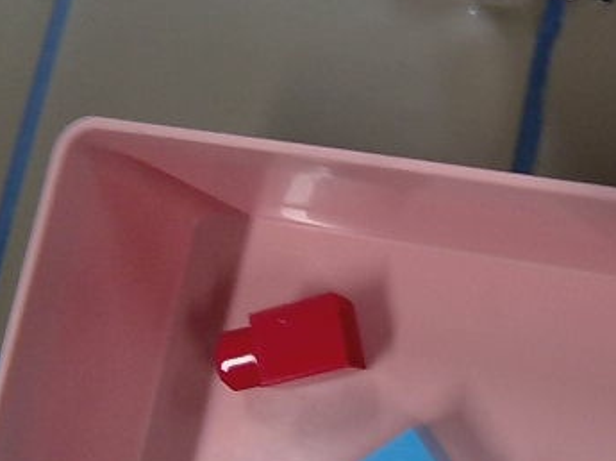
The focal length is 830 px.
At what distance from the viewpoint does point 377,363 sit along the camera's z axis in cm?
35.7

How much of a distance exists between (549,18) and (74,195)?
0.215m

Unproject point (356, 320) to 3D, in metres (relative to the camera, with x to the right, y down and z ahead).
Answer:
(0.021, 0.039, 0.354)

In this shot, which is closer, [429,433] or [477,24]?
[429,433]

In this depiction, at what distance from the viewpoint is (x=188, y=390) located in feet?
1.247

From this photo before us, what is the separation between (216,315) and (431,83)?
0.472 feet

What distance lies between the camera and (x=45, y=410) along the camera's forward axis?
314mm

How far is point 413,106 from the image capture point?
0.376m

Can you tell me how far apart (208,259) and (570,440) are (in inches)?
7.05

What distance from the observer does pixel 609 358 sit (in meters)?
0.329

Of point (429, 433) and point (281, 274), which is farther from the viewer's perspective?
point (281, 274)

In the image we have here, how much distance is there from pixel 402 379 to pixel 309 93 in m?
0.140

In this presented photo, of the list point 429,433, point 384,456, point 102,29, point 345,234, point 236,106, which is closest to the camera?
point 384,456

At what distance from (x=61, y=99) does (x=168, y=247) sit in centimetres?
11.0

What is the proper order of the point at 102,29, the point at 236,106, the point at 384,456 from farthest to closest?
the point at 102,29, the point at 236,106, the point at 384,456

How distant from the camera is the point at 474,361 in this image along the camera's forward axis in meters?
0.345

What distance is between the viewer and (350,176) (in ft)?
0.938

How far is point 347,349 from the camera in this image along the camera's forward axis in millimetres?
335

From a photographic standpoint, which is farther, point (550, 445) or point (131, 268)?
point (131, 268)

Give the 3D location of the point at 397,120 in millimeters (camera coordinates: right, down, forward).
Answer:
(41, -50, 377)

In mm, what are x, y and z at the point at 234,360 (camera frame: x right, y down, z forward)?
(-30, 54, 347)

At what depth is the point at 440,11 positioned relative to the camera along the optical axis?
0.381 metres

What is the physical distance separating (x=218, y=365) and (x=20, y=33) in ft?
0.708
